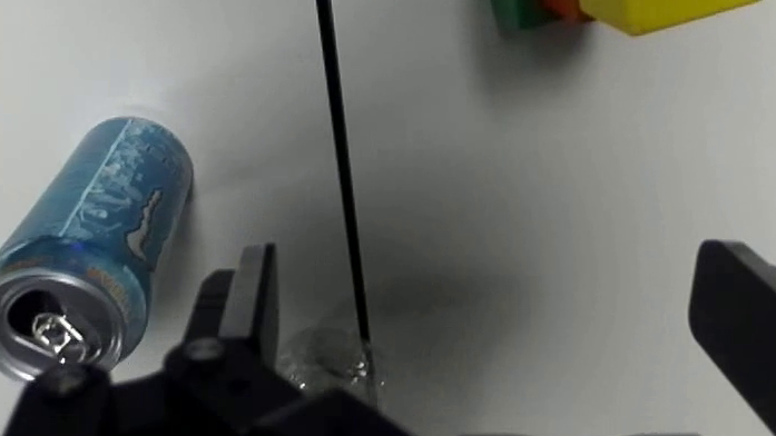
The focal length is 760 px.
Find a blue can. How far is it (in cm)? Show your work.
Pixel: (92, 241)
Edge pixels: (15, 228), (154, 273)
Size in the image = sqrt((154 - 15)^2 + (273 - 228)^2) = 146 px
True size: about 5.7 cm
Depth = focal length * true size / size in the image = 760 * 5.7 / 146 = 29.7 cm
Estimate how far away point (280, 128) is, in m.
0.43
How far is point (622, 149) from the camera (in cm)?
44.9
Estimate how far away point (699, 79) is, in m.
0.43
